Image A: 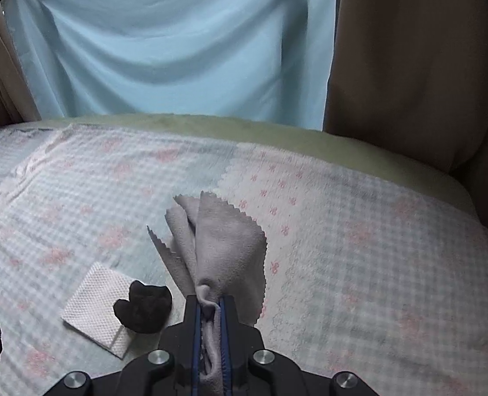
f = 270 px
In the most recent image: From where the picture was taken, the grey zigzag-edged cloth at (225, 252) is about 0.135 metres away.
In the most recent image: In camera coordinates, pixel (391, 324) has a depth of 0.259 metres.
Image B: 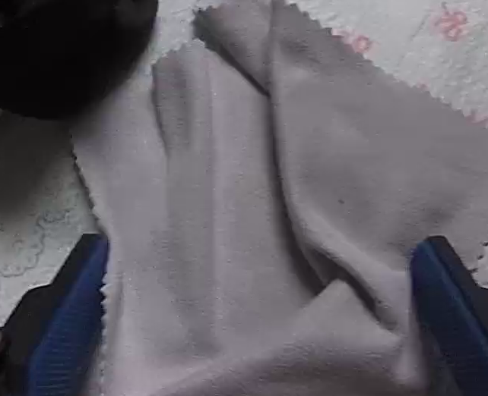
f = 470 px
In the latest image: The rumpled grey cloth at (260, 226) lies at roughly 0.114 metres from the camera.
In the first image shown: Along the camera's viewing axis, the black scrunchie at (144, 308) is 0.242 metres out.
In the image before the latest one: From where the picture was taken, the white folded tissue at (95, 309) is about 0.270 metres away.
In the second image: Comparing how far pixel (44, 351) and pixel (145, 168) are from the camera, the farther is pixel (145, 168).
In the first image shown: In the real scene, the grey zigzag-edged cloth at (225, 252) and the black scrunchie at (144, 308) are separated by 0.162 metres, point to point.
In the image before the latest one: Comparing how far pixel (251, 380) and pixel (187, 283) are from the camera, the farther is pixel (187, 283).
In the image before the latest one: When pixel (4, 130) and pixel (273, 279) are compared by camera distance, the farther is pixel (4, 130).
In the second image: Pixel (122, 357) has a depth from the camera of 0.105 metres.
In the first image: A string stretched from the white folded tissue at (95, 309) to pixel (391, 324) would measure 0.360 metres.
